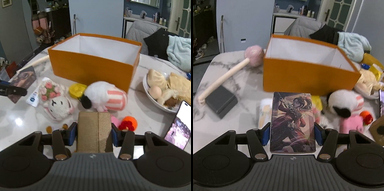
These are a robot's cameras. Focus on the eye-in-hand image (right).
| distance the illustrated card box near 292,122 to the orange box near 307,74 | 18.5 cm |
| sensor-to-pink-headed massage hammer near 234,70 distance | 33.3 cm |
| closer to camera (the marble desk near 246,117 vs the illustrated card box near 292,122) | the illustrated card box |
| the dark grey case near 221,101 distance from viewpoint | 24.4 cm |
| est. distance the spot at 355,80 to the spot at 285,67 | 22.7 cm |
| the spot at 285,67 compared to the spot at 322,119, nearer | the spot at 322,119 |
